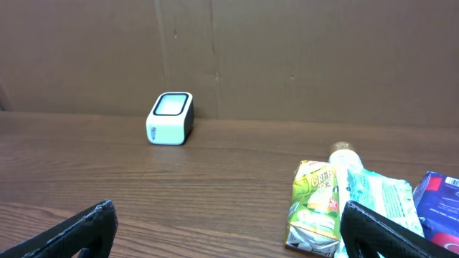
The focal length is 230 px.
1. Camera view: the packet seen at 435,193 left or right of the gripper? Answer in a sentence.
Relative to the gripper, the packet seen at 435,193 is on the right.
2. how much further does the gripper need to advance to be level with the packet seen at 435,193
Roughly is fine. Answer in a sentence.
Along the tool axis, the packet seen at 435,193 sits beyond the tool tip by 149 millimeters.
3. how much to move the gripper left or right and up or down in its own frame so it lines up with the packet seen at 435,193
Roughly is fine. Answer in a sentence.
The in-plane displacement from the gripper axis to the packet seen at 435,193 amounts to 249 millimeters right and 116 millimeters down.
